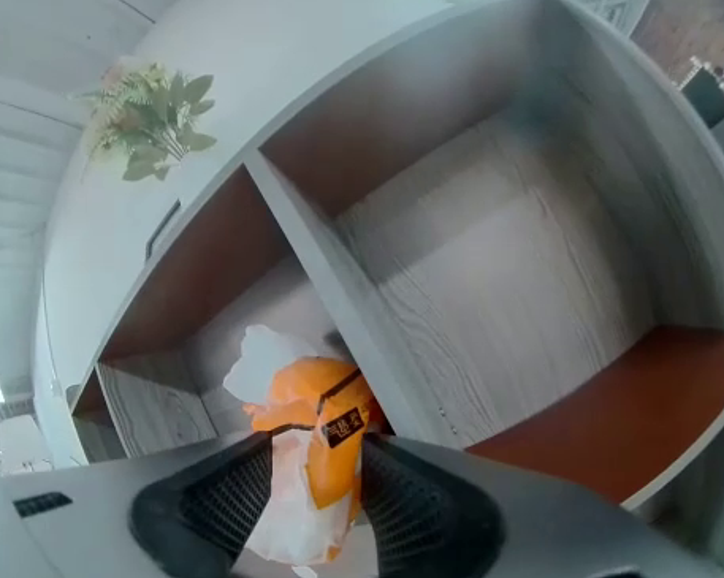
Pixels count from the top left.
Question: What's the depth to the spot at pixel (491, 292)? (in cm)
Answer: Around 21.1 cm

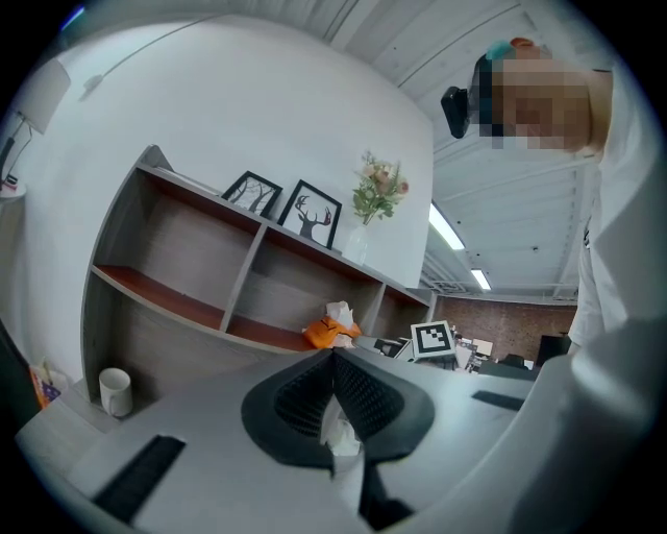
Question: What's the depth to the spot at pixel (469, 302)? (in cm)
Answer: Around 382.0 cm

